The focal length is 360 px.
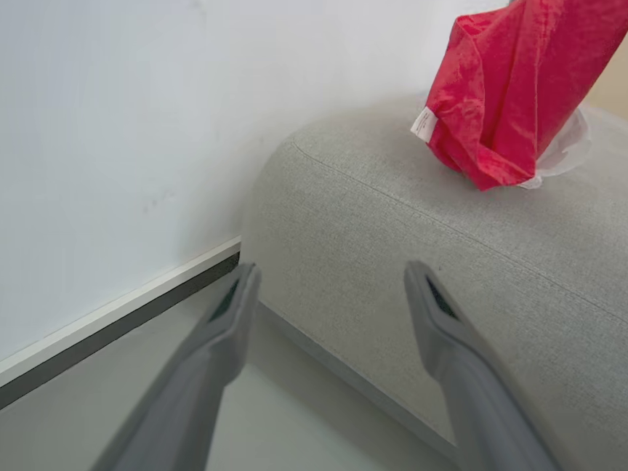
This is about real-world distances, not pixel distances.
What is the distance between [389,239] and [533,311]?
143 mm

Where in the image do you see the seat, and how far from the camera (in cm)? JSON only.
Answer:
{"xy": [512, 294], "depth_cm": 30.8}

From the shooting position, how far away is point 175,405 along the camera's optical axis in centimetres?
6.5

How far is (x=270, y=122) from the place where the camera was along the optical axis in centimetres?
59.5

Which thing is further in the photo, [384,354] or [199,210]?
[199,210]

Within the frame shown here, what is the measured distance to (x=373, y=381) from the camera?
1.389 feet

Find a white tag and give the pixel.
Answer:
(422,121)

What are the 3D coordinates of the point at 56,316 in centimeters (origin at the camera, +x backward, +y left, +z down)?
(-43.8, 32.0, 10.1)

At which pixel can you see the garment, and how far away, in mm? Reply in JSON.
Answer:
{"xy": [512, 77], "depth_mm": 317}

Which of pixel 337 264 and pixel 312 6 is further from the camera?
pixel 312 6

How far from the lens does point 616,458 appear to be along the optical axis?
28.1 cm

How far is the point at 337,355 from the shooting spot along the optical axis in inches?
17.42

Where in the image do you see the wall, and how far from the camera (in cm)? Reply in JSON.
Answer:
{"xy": [75, 114], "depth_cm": 35.2}

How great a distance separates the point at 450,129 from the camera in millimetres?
337

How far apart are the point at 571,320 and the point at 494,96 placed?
0.704 ft

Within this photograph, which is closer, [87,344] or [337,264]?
[337,264]

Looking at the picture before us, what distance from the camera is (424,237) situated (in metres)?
0.345

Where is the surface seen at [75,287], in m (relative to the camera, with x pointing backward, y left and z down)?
(-0.442, 0.297, 0.065)

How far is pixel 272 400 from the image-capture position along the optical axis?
51.2cm

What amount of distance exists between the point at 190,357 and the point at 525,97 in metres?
0.356

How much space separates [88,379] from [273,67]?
0.523 metres
